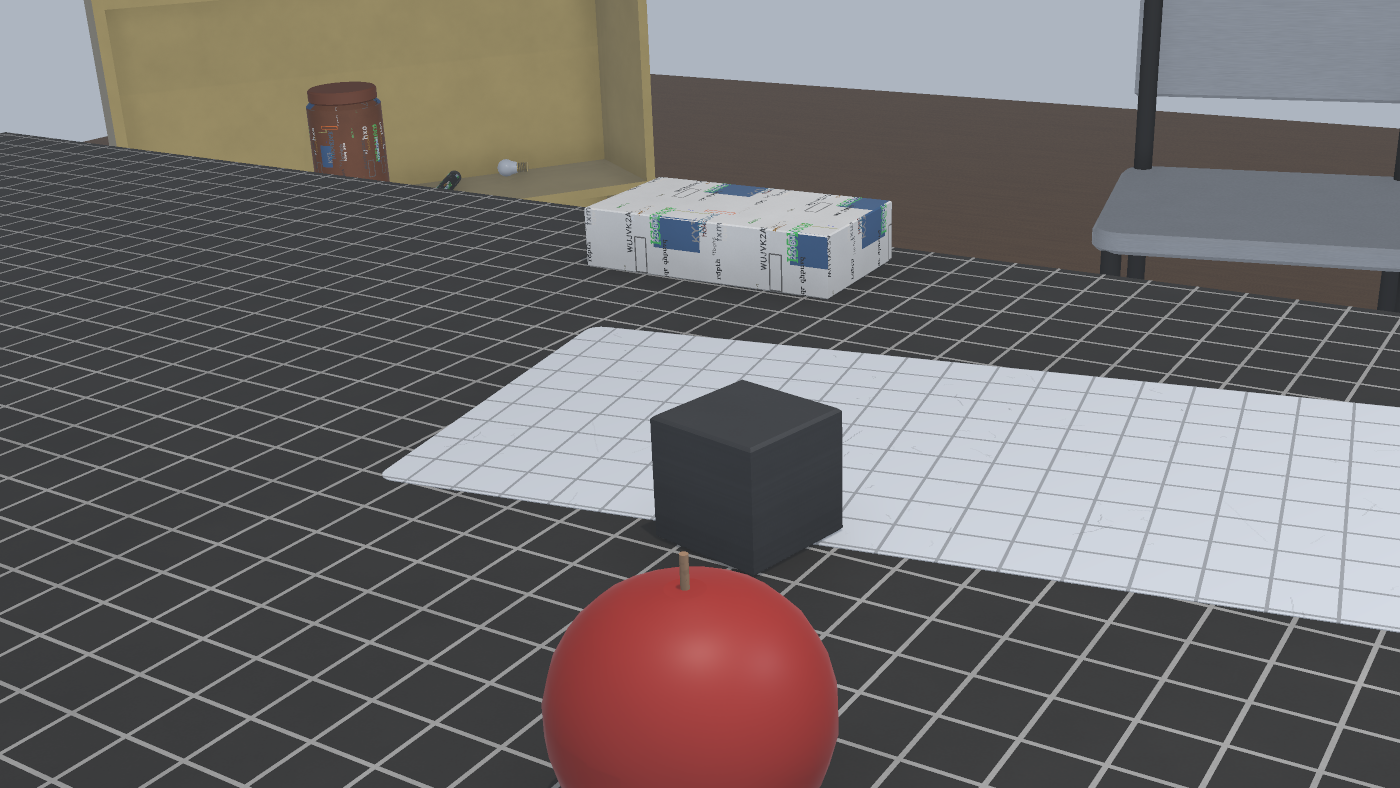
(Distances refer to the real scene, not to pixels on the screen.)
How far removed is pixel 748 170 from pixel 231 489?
156.64 inches

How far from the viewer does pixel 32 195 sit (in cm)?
118.5

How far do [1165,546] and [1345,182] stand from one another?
196.8 centimetres

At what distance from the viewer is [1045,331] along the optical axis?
80.8 cm

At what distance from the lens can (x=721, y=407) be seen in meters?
0.588

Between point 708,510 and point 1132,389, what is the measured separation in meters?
0.254

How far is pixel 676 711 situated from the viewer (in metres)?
0.383

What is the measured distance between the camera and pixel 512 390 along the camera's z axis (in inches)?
29.78

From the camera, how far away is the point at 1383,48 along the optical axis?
2289 millimetres

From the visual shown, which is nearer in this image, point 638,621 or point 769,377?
point 638,621

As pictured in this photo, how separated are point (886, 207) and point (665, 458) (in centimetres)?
38.3

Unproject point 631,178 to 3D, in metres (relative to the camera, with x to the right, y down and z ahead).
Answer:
(-0.089, -0.281, 2.030)

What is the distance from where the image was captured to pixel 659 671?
1.270 ft

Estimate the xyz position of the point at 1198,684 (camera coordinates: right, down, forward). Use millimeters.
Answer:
(157, 92, 491)

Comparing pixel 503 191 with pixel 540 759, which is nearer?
pixel 540 759

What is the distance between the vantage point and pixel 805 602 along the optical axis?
550mm
